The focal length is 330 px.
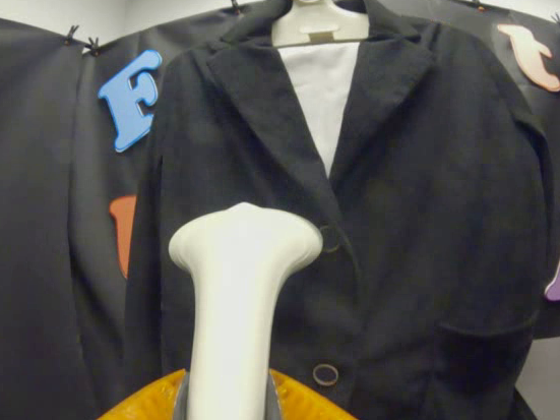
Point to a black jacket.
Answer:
(385, 206)

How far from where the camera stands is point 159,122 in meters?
0.35

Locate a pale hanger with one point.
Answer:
(319,21)

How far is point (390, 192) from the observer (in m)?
0.27

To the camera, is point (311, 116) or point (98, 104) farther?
point (98, 104)

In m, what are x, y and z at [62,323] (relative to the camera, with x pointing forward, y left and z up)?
(0.747, 0.630, -0.374)

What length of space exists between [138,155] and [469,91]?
30.66 inches

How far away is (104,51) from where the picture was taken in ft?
3.12

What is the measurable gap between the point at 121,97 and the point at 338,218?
0.89 meters

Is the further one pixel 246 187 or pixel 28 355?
pixel 28 355

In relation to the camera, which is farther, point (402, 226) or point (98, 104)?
point (98, 104)

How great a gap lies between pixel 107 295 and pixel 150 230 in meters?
0.61

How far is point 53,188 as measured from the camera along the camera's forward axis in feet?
2.57

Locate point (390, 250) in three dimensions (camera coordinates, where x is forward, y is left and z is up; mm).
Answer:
(253, -91, -36)

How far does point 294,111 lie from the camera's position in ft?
0.94

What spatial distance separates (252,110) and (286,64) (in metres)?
0.08

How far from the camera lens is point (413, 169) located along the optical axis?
26.5cm

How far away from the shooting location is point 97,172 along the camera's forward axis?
848mm

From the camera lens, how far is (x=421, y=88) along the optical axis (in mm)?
275

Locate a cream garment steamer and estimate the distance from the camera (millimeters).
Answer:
[233, 349], 115 millimeters
